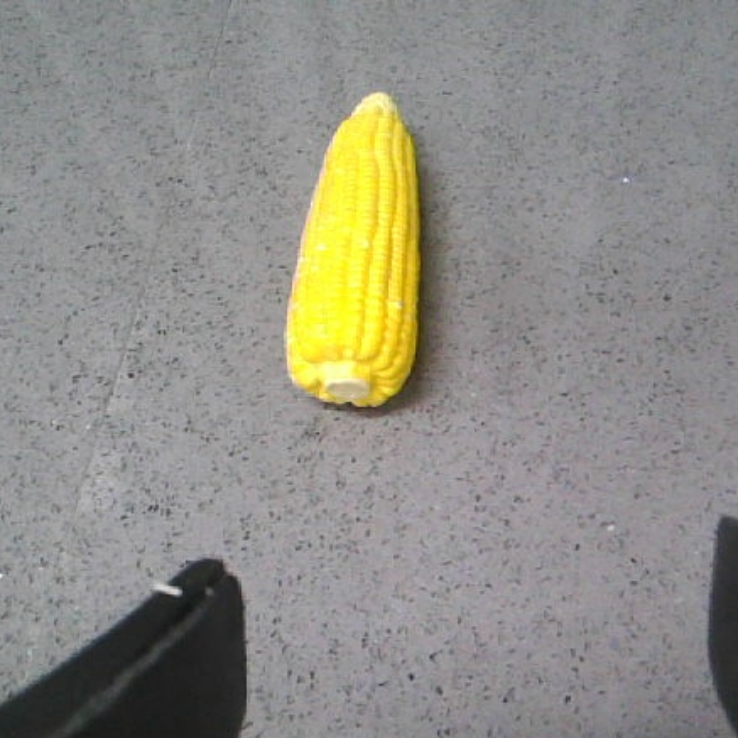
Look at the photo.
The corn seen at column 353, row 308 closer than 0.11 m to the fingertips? no
